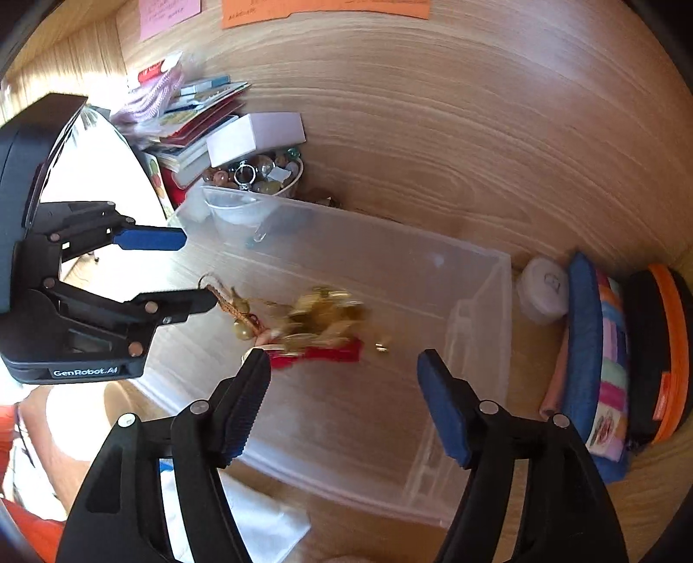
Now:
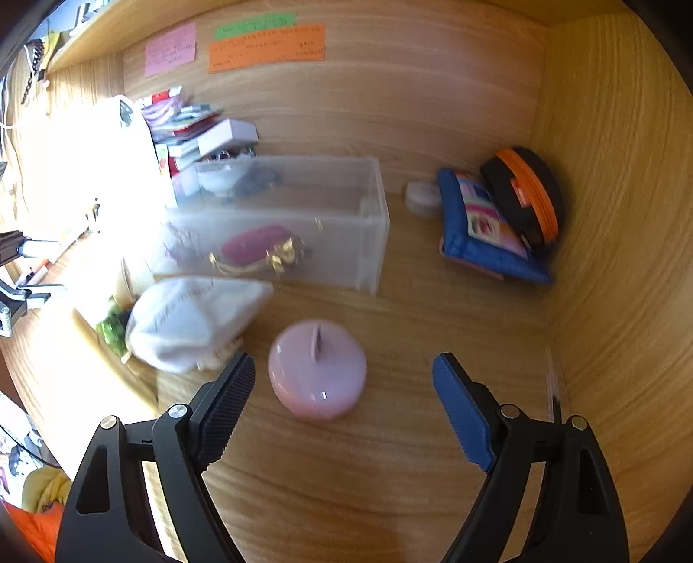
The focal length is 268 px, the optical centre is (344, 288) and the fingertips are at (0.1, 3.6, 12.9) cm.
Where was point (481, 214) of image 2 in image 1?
[609, 410]
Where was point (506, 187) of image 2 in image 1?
[653, 376]
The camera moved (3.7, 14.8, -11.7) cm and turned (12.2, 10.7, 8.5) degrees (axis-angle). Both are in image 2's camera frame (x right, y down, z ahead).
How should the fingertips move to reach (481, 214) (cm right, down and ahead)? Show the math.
Match in image 1: (609, 410)
Lens distortion: too large to triangulate
Estimated depth: about 22.9 cm
Right of the camera: about 13.3 cm
Down from the camera: about -7.2 cm
From the fingertips = (right, down, depth) - fingertips = (13.3, -7.2, 22.9) - (0.1, 3.6, 12.9) = (13.2, -10.8, 10.0) cm
Would the fingertips close on that exact spot? no
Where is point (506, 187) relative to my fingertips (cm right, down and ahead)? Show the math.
Match in image 1: (653, 376)
Lens distortion: too large to triangulate
Estimated depth: about 21.8 cm
Right of the camera: about 16.2 cm
Down from the camera: about -10.2 cm
From the fingertips = (right, down, depth) - fingertips = (16.2, -10.2, 21.8) - (0.1, 3.6, 12.9) = (16.1, -13.8, 8.9) cm
Would the fingertips close on that exact spot? no
